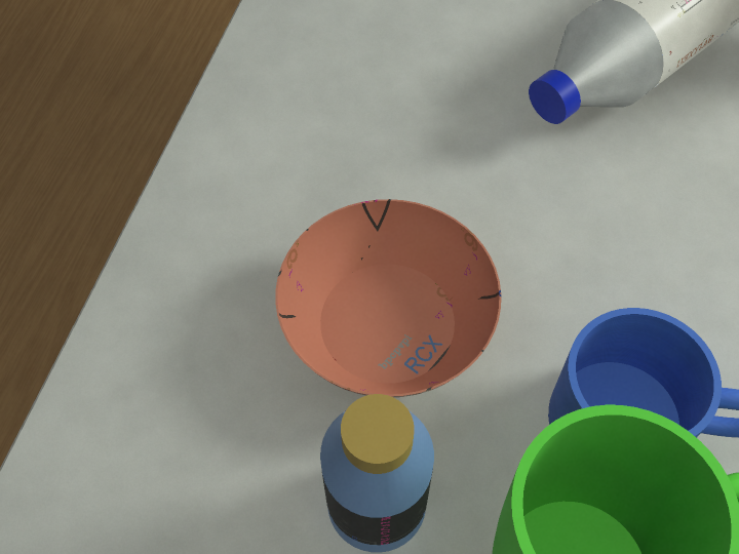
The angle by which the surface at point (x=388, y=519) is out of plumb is 0 degrees.
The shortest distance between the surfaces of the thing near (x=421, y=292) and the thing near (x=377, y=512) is 17 millimeters.
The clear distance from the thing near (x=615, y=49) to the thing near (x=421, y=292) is 104 millimeters.
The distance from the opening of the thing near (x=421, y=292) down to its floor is 34 millimeters.
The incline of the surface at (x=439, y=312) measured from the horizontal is 0 degrees.
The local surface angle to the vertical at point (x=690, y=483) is 0 degrees.
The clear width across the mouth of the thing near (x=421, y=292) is 116 millimeters.
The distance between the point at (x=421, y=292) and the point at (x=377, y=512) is 160 millimeters.
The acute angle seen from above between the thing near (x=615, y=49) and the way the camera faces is 49 degrees.
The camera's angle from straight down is 30 degrees.
